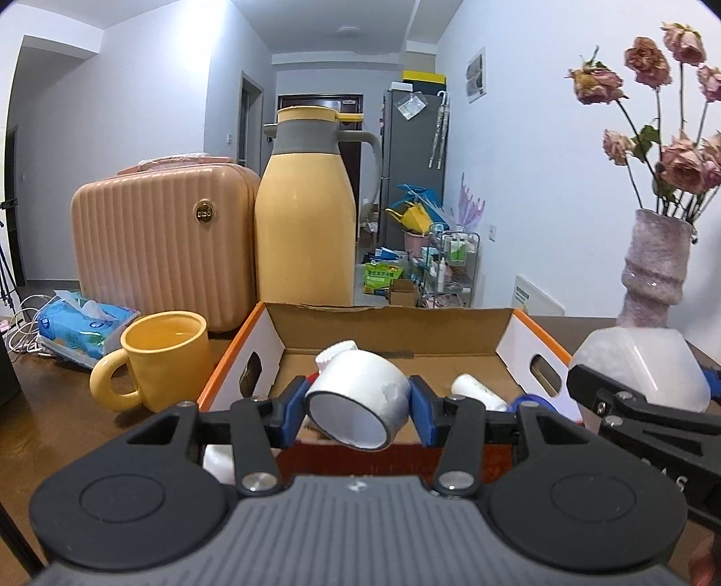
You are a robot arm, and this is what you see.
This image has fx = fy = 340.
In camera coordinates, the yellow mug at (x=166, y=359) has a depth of twenty-seven centimetres.
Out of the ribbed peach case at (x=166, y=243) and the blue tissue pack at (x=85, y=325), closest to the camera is the blue tissue pack.
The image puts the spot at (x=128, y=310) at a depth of thirty-eight centimetres.
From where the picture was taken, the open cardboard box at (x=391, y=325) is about forty-one centimetres away.
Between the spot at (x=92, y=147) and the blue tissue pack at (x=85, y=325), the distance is three hundred sixteen centimetres.
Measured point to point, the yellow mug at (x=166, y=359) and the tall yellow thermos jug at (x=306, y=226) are twenty-three centimetres apart.
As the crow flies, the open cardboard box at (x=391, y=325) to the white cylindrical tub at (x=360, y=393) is twenty-nine centimetres.
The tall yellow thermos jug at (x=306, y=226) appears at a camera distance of forty centimetres.
